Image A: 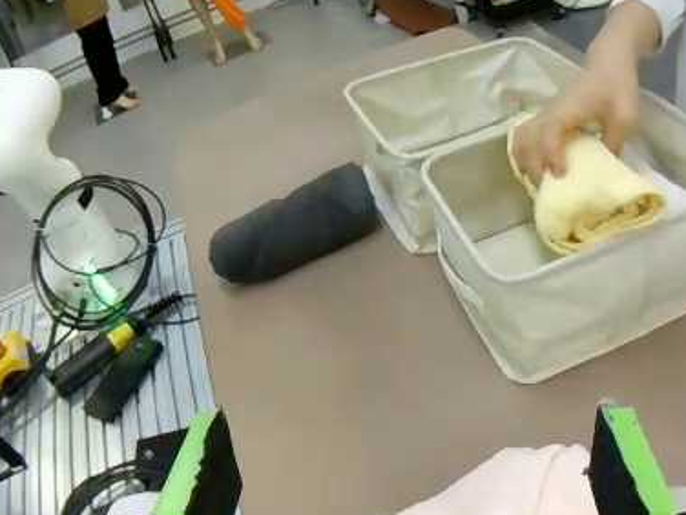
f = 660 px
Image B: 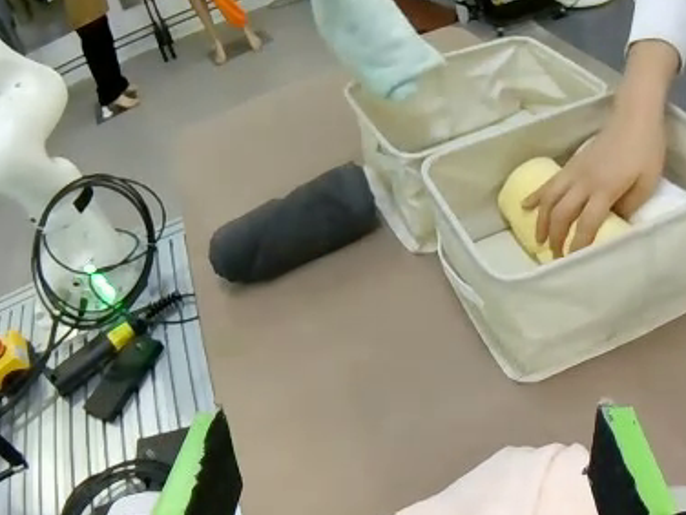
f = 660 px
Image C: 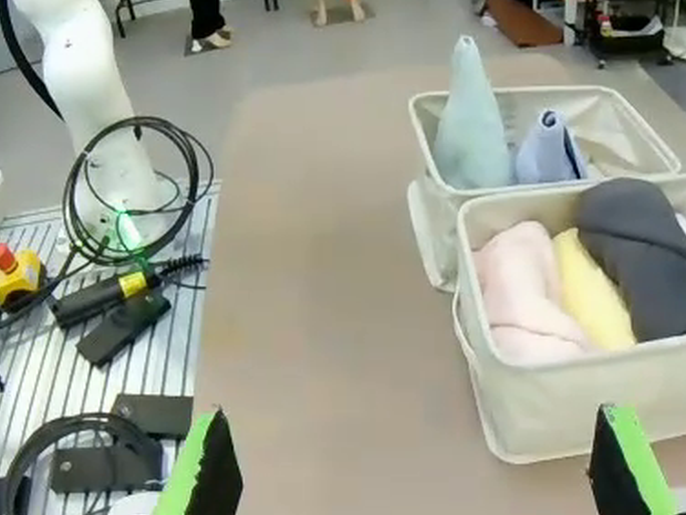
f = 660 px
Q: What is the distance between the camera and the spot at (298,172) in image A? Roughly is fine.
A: approx. 97 centimeters
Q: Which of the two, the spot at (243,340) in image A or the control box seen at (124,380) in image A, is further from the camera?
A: the control box seen at (124,380) in image A
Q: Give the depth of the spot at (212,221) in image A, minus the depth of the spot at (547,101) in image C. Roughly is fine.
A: 13 centimeters
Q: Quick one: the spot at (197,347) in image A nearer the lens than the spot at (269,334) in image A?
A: no
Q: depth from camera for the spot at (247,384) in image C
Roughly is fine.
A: approx. 66 centimeters
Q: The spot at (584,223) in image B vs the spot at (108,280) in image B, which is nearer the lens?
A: the spot at (584,223) in image B
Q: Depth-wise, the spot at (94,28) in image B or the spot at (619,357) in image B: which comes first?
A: the spot at (619,357) in image B
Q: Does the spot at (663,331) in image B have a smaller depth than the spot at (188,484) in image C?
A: no
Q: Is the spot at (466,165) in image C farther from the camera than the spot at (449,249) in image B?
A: yes
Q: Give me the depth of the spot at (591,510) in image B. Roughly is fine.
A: approx. 42 centimeters
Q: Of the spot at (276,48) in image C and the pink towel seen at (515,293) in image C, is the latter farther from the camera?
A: no
